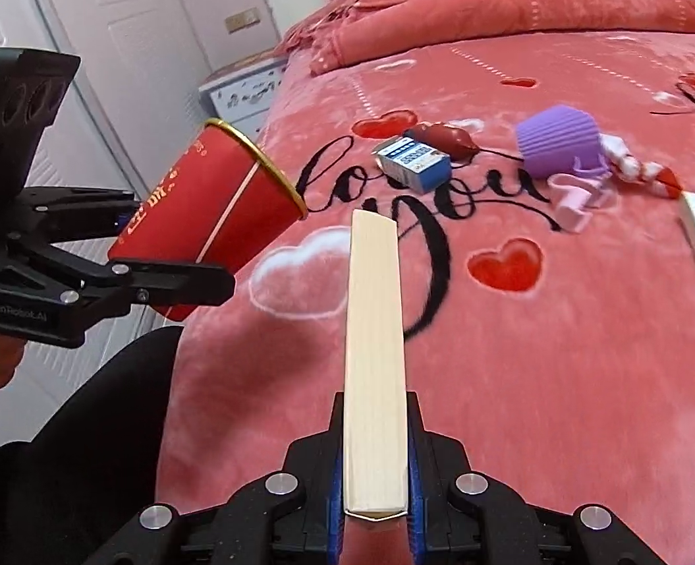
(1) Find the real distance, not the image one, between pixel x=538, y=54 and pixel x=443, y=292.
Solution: Around 65.3 centimetres, point to point.
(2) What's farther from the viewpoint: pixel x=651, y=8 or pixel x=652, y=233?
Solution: Pixel x=651, y=8 is farther.
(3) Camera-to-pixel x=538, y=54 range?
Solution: 62.9 centimetres.
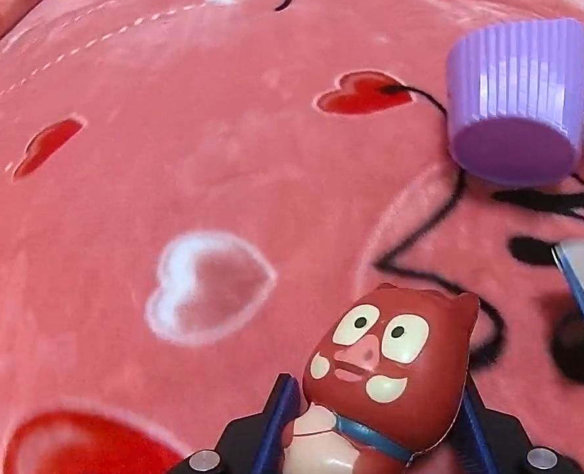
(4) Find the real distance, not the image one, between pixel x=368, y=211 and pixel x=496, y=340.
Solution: Around 7.2 centimetres, point to point.
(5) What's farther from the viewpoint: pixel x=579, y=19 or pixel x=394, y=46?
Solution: Pixel x=579, y=19 is farther.
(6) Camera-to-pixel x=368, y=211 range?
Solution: 16.2 centimetres.
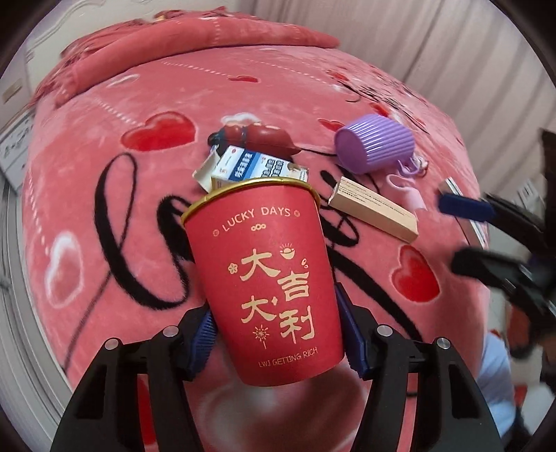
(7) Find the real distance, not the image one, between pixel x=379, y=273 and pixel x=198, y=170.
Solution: Around 15.8 centimetres, point to point.
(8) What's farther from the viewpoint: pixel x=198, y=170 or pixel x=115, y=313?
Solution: Pixel x=198, y=170 is farther.
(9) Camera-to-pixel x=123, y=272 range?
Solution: 11.3 centimetres.
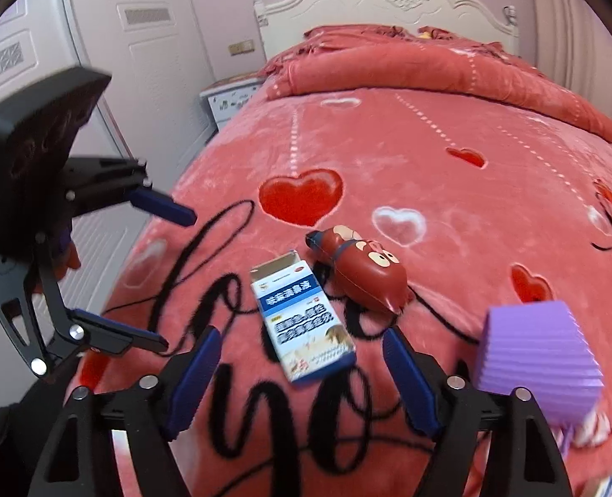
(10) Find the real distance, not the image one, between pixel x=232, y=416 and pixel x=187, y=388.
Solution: Around 6.9 centimetres, point to point.
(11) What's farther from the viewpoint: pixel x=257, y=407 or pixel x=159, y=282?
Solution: Pixel x=159, y=282 is farther.
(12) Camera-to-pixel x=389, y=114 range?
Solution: 39.6 centimetres.
